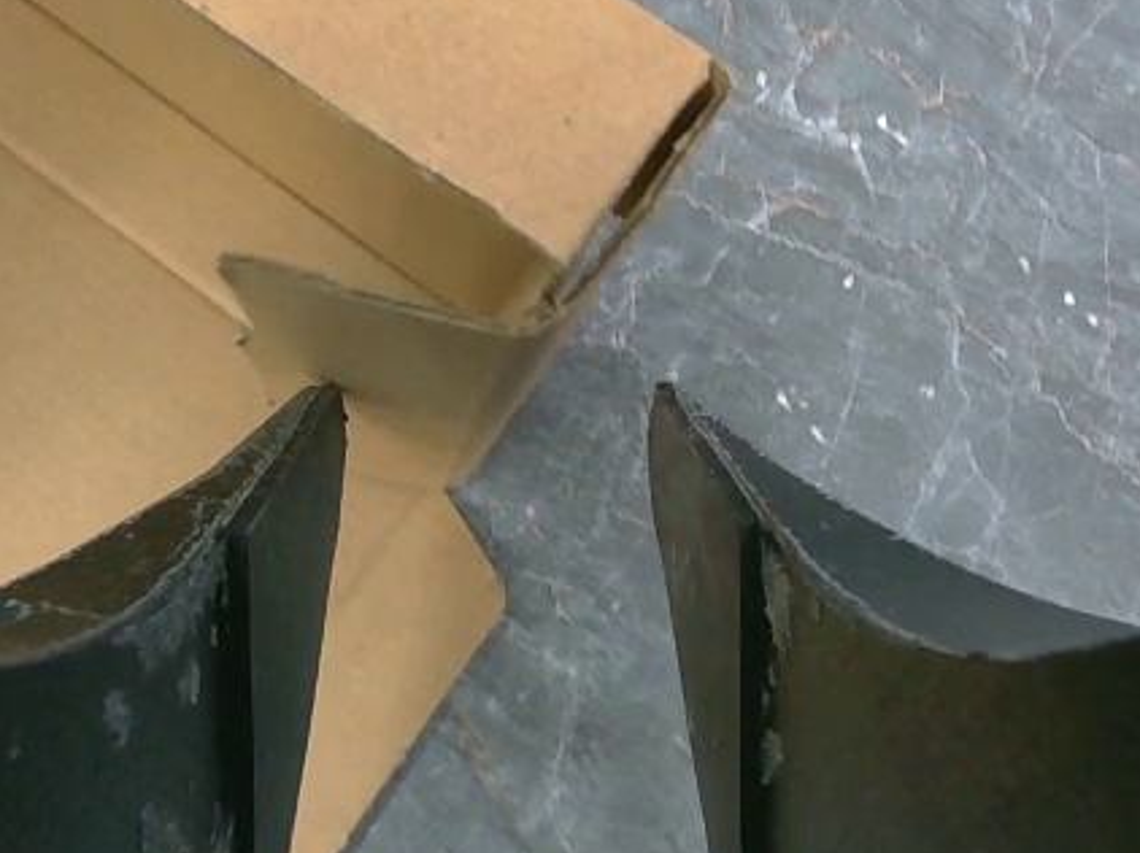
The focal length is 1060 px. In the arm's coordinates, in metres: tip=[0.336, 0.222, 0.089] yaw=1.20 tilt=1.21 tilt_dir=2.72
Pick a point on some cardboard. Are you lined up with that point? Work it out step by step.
Cardboard: pixel (114, 106)
Where the gripper would land if lowered straight down: (456, 472)
Offset right in the image ~ -0.074 m
Offset up in the image ~ 0.082 m
Image right, in the arm's axes = (cos(yaw), sin(yaw)) = (cos(1.20), sin(1.20)) = (0.362, 0.932)
Image up, in the arm's axes = (-sin(yaw), cos(yaw)) = (-0.932, 0.362)
Move = offset right * image right + offset up * image up = -0.074 * (0.362, 0.932) + 0.082 * (-0.932, 0.362) = (-0.103, -0.039) m
Target = tip + move = (0.336, 0.222) + (-0.103, -0.039) = (0.233, 0.183) m
Distance to move = sqrt((-0.103)**2 + (-0.039)**2) = 0.110 m
Lined up (within 0.02 m)? 0.110 >= 0.02, so no
